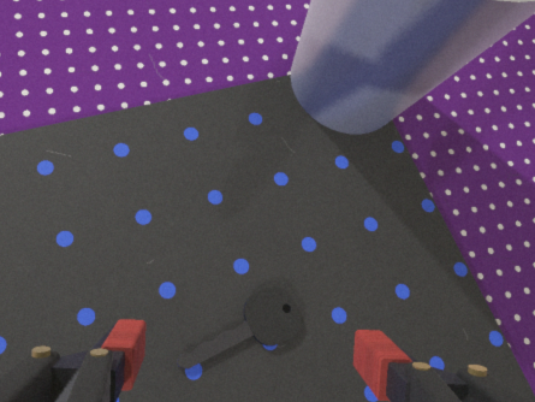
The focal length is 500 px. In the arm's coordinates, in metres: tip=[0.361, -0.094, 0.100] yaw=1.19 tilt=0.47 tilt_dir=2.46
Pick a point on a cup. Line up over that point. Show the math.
Cup: pixel (415, 11)
Where the gripper would land: (225, 355)
Error right in the image ≈ 0.044 m
Error up in the image ≈ 0.107 m
Image right, in the arm's axes = (cos(yaw), sin(yaw)) = (cos(1.19), sin(1.19)) = (0.372, 0.928)
Image up, in the arm's axes = (-sin(yaw), cos(yaw)) = (-0.928, 0.372)
Move = error right × image right + error up × image up = 0.044 × (0.372, 0.928) + 0.107 × (-0.928, 0.372) = (-0.083, 0.081) m
Target = tip + move = (0.361, -0.094) + (-0.083, 0.081) = (0.278, -0.013) m
Length of the move = √((-0.083)² + 0.081²) = 0.116 m
Already lined up (within 0.02 m)? 0.116 ≥ 0.02, so no
